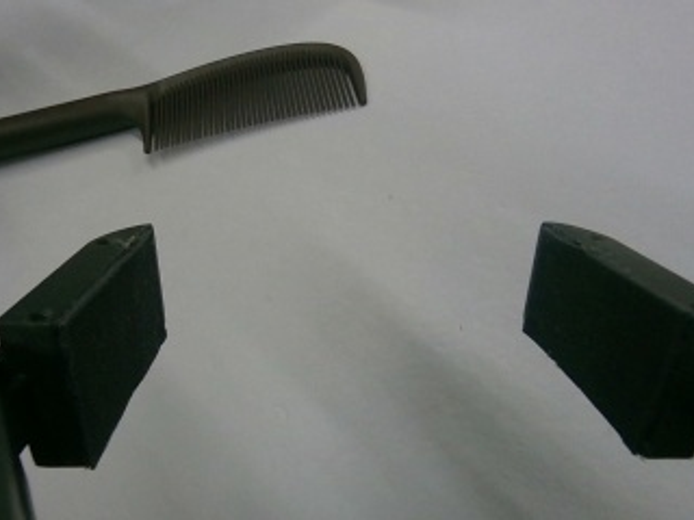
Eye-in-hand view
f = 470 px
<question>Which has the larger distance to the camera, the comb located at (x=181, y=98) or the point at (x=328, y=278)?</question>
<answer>The comb located at (x=181, y=98).</answer>
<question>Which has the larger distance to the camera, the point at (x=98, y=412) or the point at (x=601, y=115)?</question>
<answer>The point at (x=601, y=115).</answer>
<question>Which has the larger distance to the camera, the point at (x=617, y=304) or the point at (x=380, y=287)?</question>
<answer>The point at (x=380, y=287).</answer>
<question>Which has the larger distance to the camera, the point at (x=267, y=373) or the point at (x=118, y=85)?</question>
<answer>The point at (x=118, y=85).</answer>
